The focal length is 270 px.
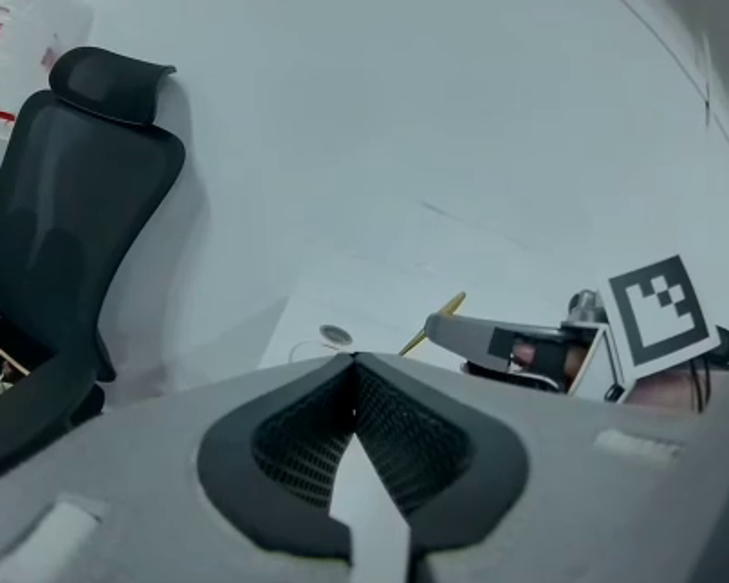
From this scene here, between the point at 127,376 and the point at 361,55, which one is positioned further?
the point at 127,376

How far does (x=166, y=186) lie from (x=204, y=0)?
1.674ft

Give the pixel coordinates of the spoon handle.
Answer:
(448, 309)

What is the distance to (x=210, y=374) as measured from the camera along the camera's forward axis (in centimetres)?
69.0

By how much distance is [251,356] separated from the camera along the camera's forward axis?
678 mm

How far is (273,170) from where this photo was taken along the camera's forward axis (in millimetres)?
538

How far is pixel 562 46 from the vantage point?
471 mm

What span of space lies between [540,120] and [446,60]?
299 millimetres

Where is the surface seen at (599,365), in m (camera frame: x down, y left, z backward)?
(0.050, -0.132, -0.132)

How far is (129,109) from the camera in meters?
0.382

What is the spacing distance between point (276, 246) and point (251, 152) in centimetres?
22.1

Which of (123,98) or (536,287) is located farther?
(536,287)

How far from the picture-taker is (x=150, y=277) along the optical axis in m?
0.591

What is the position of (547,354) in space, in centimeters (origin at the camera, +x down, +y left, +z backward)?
(4.6, -11.8, -16.4)

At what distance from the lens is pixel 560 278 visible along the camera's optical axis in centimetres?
69.5

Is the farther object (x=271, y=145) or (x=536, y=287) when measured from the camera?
(x=536, y=287)

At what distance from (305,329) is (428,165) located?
0.442 metres

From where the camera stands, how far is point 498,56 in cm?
48.1
